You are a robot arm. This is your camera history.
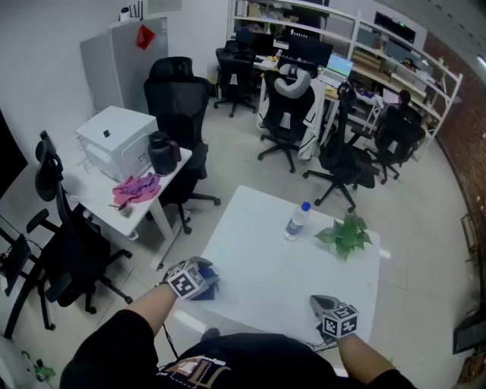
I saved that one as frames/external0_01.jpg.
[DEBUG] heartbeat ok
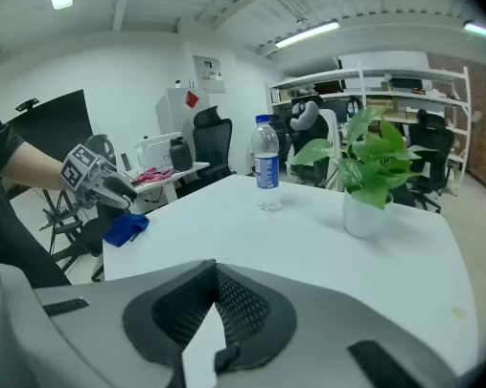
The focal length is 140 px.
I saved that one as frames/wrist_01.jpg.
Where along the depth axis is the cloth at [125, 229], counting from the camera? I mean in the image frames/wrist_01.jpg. 12.0 in
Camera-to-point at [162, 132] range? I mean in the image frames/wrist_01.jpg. 62.0 in
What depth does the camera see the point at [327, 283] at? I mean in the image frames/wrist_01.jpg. 7.3 in
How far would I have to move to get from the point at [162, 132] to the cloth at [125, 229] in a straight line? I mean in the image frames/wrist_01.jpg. 67.3 in
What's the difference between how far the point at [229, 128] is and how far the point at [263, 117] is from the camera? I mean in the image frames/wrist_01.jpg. 34.4 in
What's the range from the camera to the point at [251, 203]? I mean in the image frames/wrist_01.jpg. 17.1 in
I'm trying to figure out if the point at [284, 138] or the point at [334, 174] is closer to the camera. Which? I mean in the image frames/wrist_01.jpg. The point at [334, 174]
